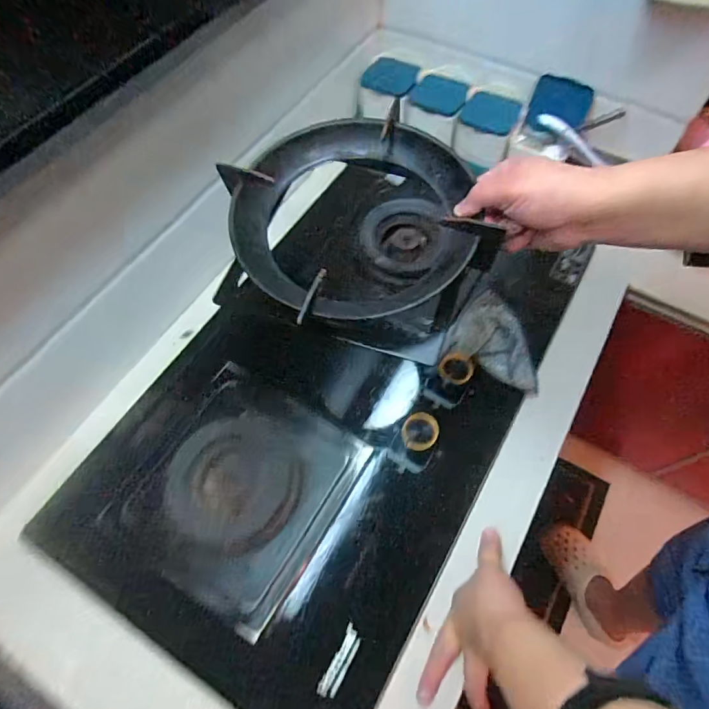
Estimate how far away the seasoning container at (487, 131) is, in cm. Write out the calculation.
Endpoints: (504, 94), (473, 171)
Real size ≈ 14.5 cm
Apparent size = √((504 - 473)² + (171 - 94)²) = 83 px
Focal length ≈ 440 px
Distance from the camera = focal length × real size / apparent size = 440 × 14.5 / 83 = 76.9 cm
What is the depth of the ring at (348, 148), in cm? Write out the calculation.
Endpoints: (239, 264), (470, 174)
Real size ≈ 24.9 cm
Apparent size = √((470 - 239)² + (264 - 174)²) = 248 px
Distance from the camera = focal length × real size / apparent size = 440 × 24.9 / 248 = 44.2 cm
